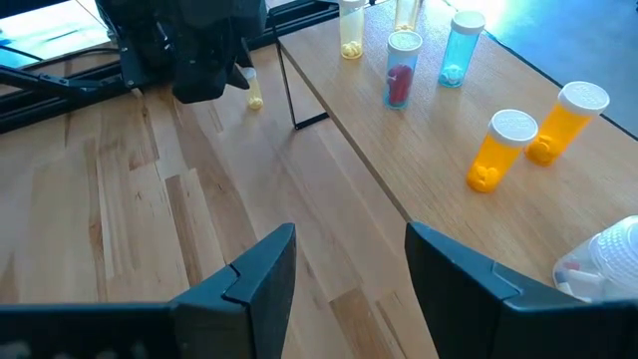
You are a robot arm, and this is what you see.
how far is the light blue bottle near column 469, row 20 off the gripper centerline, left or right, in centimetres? 10.4 cm to the right
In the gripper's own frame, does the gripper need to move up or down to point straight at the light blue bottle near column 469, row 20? up
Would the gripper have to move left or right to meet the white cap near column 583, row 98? right
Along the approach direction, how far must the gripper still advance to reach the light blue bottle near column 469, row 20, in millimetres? approx. 189 mm
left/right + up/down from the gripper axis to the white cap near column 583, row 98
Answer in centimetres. 15.3 cm to the right; 3.4 cm up
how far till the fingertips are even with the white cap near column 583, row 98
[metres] approx. 0.112 m
